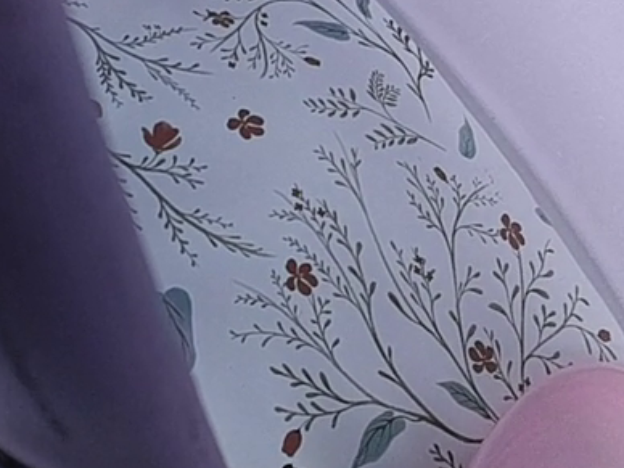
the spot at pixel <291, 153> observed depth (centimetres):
24.0
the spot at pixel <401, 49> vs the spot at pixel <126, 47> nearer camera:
spot at pixel <126, 47>
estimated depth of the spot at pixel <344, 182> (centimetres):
24.5
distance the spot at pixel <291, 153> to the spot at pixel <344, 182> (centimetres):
2.7
